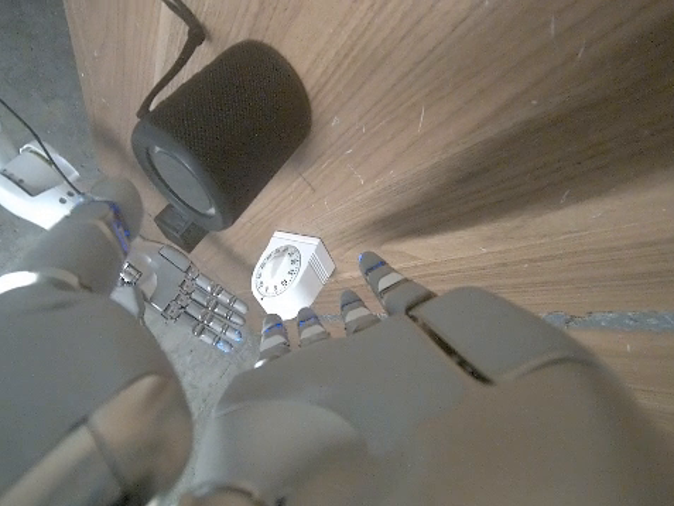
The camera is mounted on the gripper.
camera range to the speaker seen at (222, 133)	18.8 centimetres
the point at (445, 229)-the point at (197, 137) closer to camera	the point at (197, 137)
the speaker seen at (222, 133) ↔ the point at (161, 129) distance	3.4 centimetres
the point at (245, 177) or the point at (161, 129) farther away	the point at (245, 177)
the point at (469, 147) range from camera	19.3 centimetres
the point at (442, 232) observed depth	25.1 centimetres
